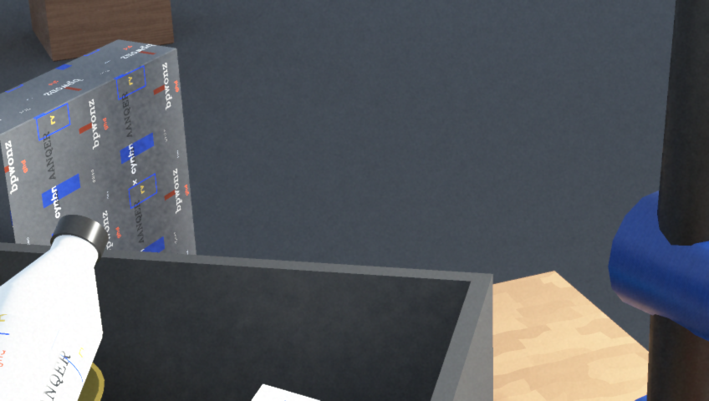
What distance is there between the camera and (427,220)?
2961 millimetres

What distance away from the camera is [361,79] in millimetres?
3746

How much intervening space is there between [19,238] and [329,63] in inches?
114.69

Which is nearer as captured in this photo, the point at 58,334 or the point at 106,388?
the point at 58,334

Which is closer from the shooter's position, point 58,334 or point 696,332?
point 58,334

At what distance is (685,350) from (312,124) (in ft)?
8.242

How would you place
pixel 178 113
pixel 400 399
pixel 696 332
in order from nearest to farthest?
pixel 400 399
pixel 696 332
pixel 178 113

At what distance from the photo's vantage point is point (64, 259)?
0.815 m

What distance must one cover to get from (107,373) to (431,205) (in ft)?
6.857

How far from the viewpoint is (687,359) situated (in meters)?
1.003

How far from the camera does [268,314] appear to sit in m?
0.917

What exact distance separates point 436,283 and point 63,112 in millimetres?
292

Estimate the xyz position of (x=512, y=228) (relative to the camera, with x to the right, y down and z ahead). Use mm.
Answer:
(307, 55, 2913)

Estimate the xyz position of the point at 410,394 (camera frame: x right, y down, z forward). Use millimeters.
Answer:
(34, 119, 918)

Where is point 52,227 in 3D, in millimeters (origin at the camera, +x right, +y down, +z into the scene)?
(-204, 18, 1012)

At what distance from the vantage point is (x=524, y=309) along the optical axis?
1.303m

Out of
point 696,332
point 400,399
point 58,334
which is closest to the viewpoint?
point 58,334

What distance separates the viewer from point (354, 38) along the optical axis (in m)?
4.059

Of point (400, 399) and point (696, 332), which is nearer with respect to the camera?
point (400, 399)

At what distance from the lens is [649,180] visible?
10.168ft

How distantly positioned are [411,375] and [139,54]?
337 millimetres

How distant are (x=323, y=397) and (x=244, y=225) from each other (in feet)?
6.751

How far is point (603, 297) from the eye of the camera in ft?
8.647
